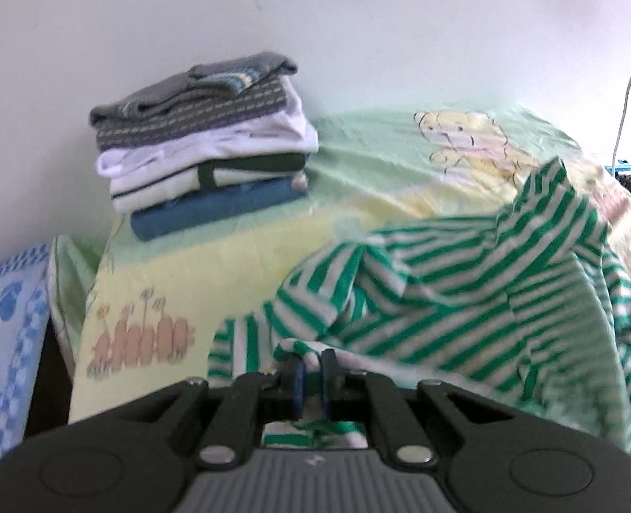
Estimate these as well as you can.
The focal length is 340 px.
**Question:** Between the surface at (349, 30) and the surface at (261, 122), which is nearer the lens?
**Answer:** The surface at (261, 122)

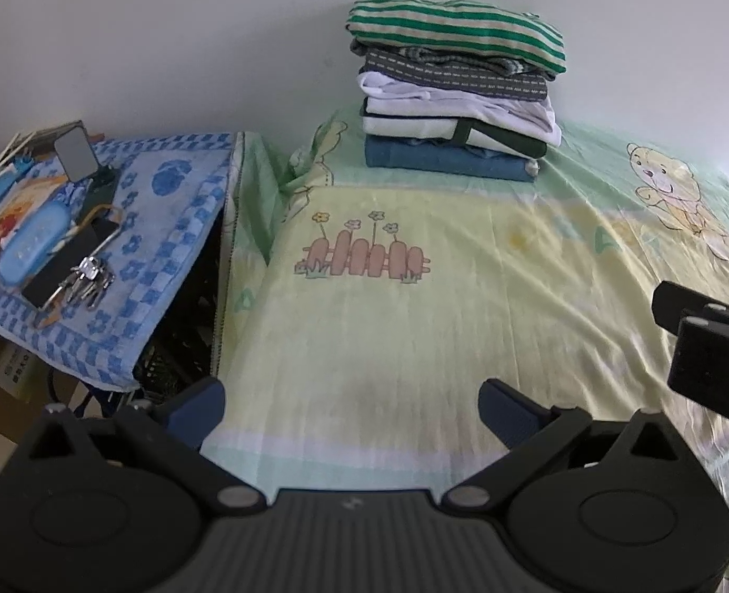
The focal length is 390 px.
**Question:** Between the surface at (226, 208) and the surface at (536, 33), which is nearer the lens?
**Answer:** The surface at (536, 33)

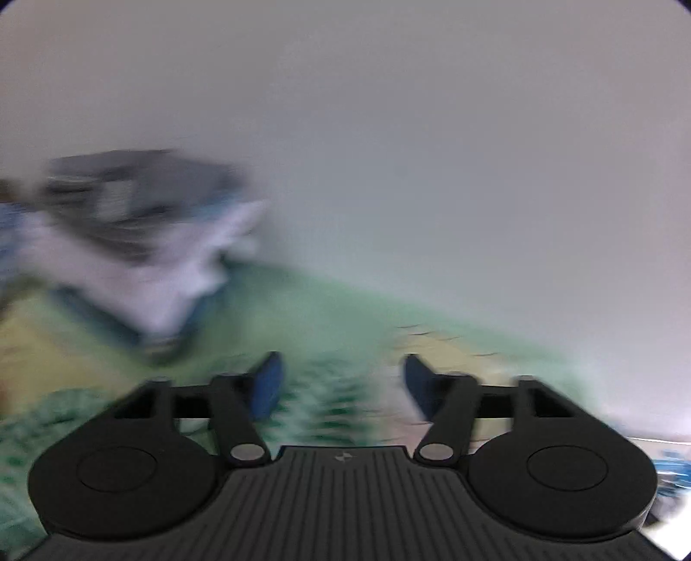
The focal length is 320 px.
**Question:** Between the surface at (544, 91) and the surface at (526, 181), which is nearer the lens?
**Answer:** The surface at (544, 91)

